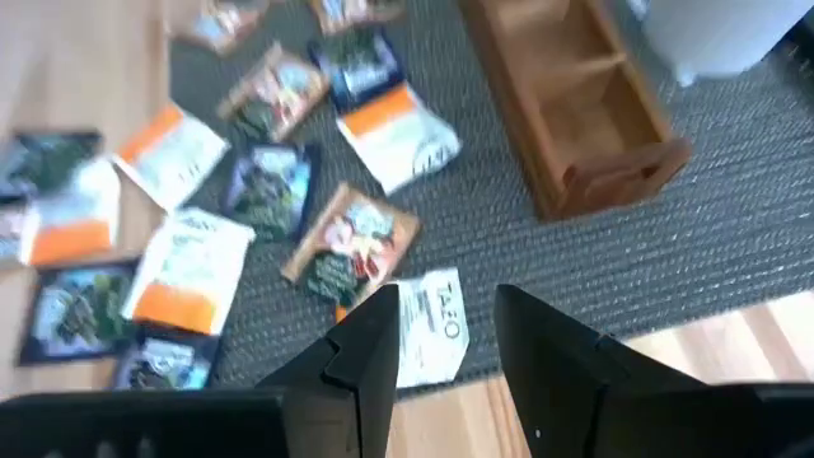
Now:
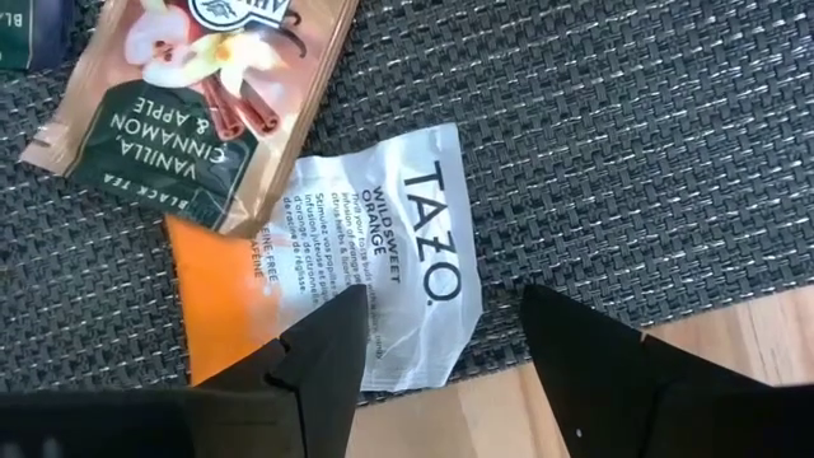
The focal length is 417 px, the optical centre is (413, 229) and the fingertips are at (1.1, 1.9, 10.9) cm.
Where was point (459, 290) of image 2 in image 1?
[458, 334]
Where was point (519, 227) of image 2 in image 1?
[485, 315]
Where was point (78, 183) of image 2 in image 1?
[301, 286]
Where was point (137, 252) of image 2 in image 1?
[322, 317]
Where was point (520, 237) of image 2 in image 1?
[486, 320]
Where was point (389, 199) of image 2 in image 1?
[429, 295]
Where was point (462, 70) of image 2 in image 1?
[462, 251]
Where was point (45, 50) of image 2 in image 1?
[292, 233]
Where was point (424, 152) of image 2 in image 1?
[443, 277]
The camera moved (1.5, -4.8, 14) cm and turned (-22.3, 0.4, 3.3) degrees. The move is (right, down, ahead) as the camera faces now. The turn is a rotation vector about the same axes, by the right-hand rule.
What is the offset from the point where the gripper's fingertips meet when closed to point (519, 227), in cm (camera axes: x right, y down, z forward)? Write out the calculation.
Match in image 1: (485, 315)
Lens distortion: small
Without the rotation = (485, 315) rotated by (22.3, -0.4, -3.3) degrees = (482, 146)
Shift in y = 146 - 227 = -81 px
Pixels from centre = 146 - 229 = -83 px
Depth = (focal length * move down - pixels from centre * move ahead) / shift = (417 * (-4.8) - (-83) * 14) / (-81) = (-2001.6 - (-1162)) / (-81) = -839.6 / (-81) = 10.4 cm
Right of the camera = (x - centre x) * depth / focal length = (519 - 413) * 10.4 / 417 = 2.6 cm
Down from the camera = (y - centre y) * depth / focal length = (227 - 229) * 10.4 / 417 = 0.0 cm
Offset = (right, down, depth) - fingertips = (2.6, 0.0, 10.4) - (1.1, 1.9, 10.9) = (1.5, -1.9, -0.5) cm
Between the fingers? no
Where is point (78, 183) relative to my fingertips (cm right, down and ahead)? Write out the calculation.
Match in image 1: (301, 286)
Lens distortion: small
Without the rotation = (301, 286) rotated by (22.3, -0.4, -3.3) degrees = (294, 128)
Shift in x = 294 - 78 = 216 px
Pixels from centre = 294 - 413 = -119 px
Depth = (focal length * move right - pixels from centre * move ahead) / shift = (417 * 1.5 - (-119) * 14) / 216 = (625.5 - (-1666)) / 216 = 2291.5 / 216 = 10.6 cm
Right of the camera ≈ -8.7 cm
Down from the camera ≈ -1.2 cm
Offset = (right, down, depth) - fingertips = (-8.7, -1.2, 10.6) - (1.1, 1.9, 10.9) = (-9.8, -3.1, -0.3) cm
Between the fingers? no
